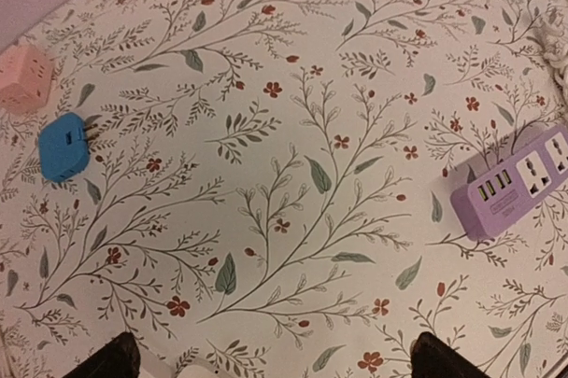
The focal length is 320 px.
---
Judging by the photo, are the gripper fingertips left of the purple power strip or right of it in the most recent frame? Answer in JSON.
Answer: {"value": "left"}
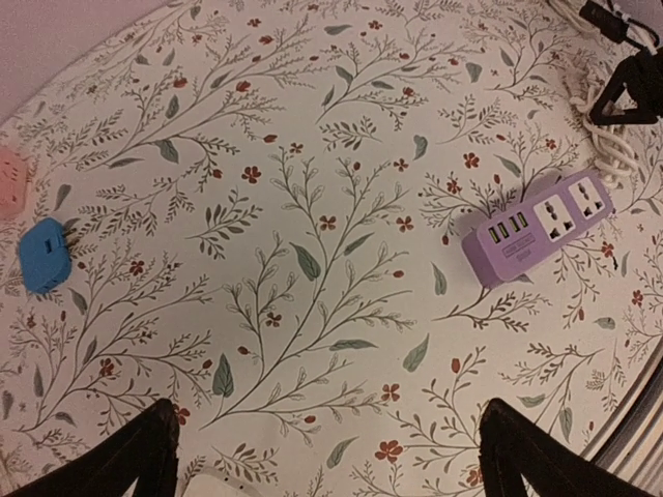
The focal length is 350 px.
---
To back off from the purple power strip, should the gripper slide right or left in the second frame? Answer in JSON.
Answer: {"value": "left"}
